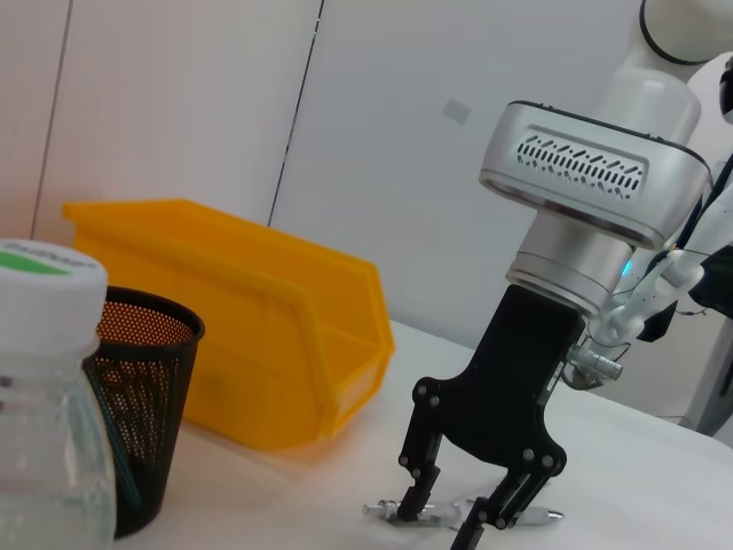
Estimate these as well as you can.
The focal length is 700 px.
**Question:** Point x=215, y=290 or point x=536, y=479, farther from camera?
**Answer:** Point x=215, y=290.

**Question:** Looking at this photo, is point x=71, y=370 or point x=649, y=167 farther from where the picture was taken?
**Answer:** Point x=649, y=167.

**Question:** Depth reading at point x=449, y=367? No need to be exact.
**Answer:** 73 centimetres.

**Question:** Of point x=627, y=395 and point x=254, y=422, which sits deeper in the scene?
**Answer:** Point x=627, y=395.

